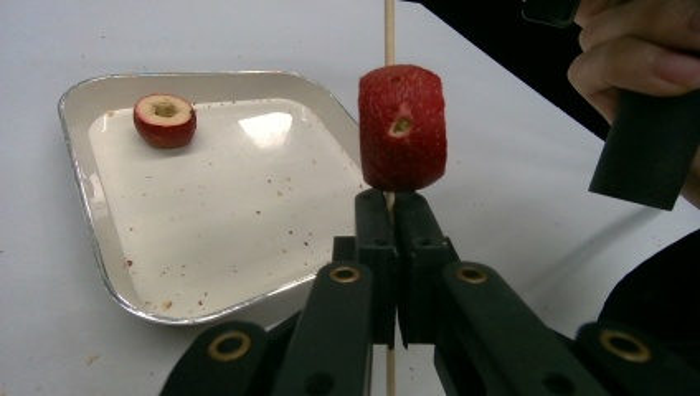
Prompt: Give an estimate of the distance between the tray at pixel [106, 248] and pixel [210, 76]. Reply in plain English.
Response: I get 12.7 cm.

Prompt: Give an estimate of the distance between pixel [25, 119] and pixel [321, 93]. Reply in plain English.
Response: I get 16.2 cm.

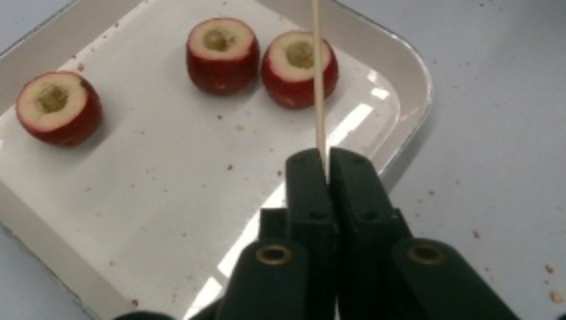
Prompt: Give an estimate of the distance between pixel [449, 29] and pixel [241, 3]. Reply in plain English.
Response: I get 9.9 cm.

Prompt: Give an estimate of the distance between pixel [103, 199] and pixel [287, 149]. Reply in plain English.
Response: I get 7.3 cm.

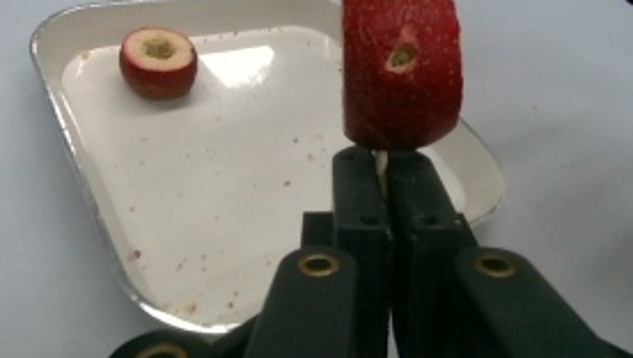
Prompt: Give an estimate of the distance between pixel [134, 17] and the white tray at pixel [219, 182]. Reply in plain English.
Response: I get 8.8 cm.

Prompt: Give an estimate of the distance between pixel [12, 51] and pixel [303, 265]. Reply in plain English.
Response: I get 18.5 cm.

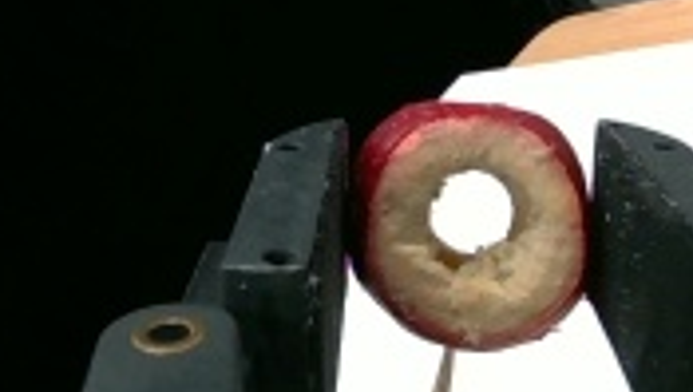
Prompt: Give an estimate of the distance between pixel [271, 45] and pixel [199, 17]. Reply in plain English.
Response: I get 11.5 cm.

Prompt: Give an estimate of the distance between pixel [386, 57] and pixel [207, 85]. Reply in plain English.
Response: I get 30.7 cm.

